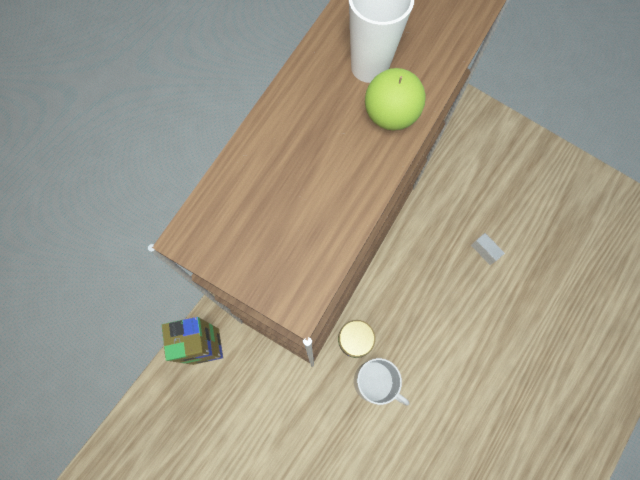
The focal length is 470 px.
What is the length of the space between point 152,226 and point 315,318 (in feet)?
5.49

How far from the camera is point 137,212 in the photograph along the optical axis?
201.3cm

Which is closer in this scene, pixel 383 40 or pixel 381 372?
pixel 383 40

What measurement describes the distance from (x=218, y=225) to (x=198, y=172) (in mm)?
1639

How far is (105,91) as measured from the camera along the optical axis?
218.8 centimetres

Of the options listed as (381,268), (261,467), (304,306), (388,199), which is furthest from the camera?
(381,268)

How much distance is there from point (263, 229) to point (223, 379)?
672mm

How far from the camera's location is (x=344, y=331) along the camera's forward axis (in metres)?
1.07

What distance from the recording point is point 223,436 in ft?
3.41

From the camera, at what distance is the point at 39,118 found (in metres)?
2.14

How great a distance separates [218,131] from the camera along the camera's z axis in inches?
83.89

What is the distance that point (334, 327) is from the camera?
1.11m

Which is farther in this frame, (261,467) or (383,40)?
(261,467)

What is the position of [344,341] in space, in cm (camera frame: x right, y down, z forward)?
(5.6, 23.1, 106.8)

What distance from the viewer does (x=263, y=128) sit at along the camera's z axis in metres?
0.55

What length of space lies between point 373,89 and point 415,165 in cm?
22.6

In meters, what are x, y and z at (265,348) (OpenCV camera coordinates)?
(-0.127, 0.254, 1.096)
